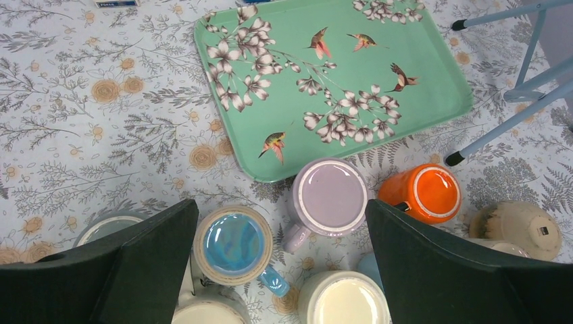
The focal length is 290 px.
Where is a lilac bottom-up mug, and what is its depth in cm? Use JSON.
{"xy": [329, 195], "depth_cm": 36.9}
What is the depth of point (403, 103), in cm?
51.8
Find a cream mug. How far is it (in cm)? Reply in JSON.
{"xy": [340, 297], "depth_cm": 33.7}
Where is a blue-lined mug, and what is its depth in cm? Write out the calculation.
Location: (233, 235)
Edges: (200, 269), (272, 245)
Size in pixels = sqrt((272 - 200)**2 + (269 - 245)**2) = 76 px
True size ~ 7.7 cm
Distance from the camera = focal length * true size / size in pixels = 290 * 7.7 / 76 = 29.4 cm
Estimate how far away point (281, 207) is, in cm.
43.8
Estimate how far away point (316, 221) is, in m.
0.356
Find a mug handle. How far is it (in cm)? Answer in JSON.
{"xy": [271, 279], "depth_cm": 32.0}
